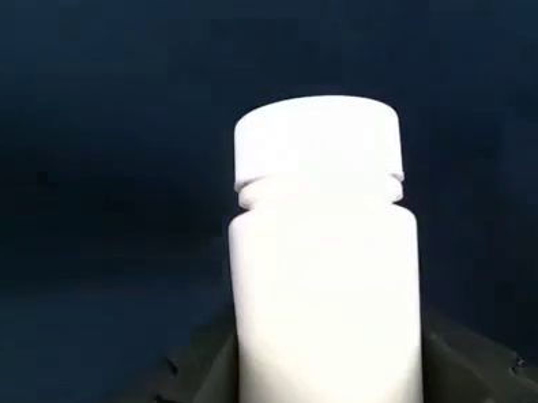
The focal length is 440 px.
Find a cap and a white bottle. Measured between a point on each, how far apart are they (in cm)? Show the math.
Cap: at (326, 135), depth ≈ 8.3 cm
White bottle: at (323, 236), depth ≈ 7.9 cm
Difference in the image plane ≈ 1.9 cm
Depth difference = 8.3 - 7.9 = 0.4 cm
Straight-line distance = √(difference in the image plane² + depth difference²) = √(1.9² + 0.4²) = 1.9 cm
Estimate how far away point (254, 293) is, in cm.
8.5
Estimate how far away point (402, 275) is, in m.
0.084
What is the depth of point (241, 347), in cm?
8.7
